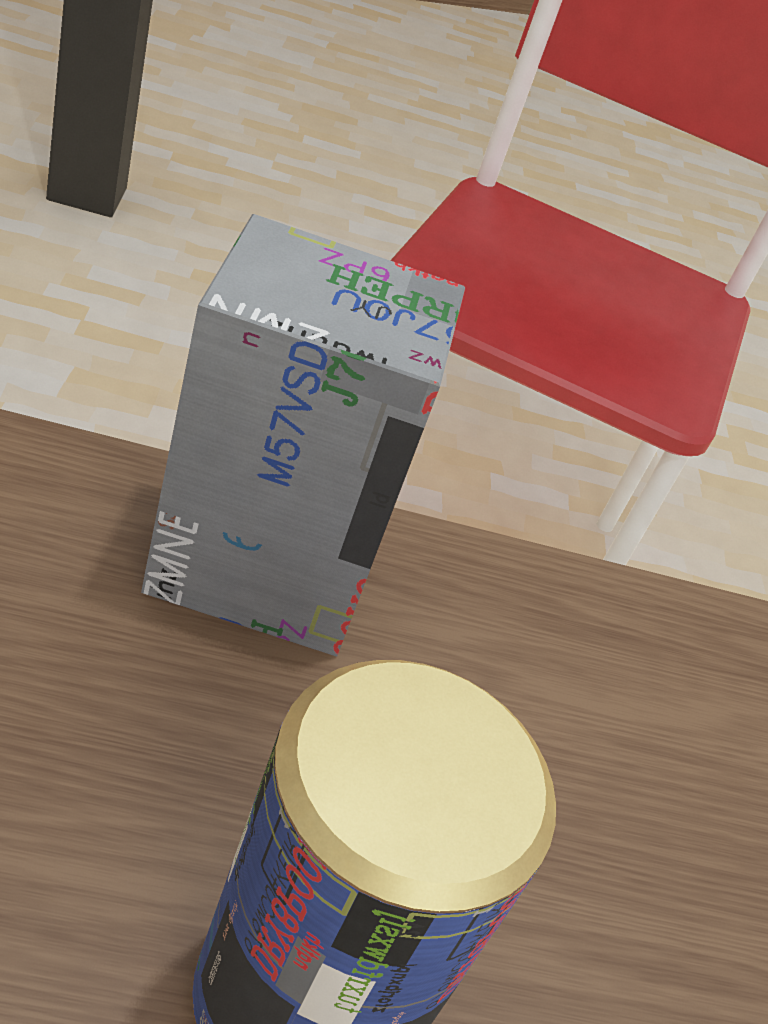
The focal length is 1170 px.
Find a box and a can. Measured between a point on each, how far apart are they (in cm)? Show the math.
Box: pixel (296, 430), depth ≈ 37.5 cm
Can: pixel (376, 852), depth ≈ 24.3 cm
Offset in the image plane ≈ 10.0 cm
Depth offset = 37.5 - 24.3 = 13.2 cm
Distance = sqrt(offset in the image plane^2 + depth offset^2) = sqrt(10.0^2 + 13.2^2) = 16.6 cm
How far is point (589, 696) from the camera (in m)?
0.461
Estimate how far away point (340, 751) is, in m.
0.259
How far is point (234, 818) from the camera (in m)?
0.379
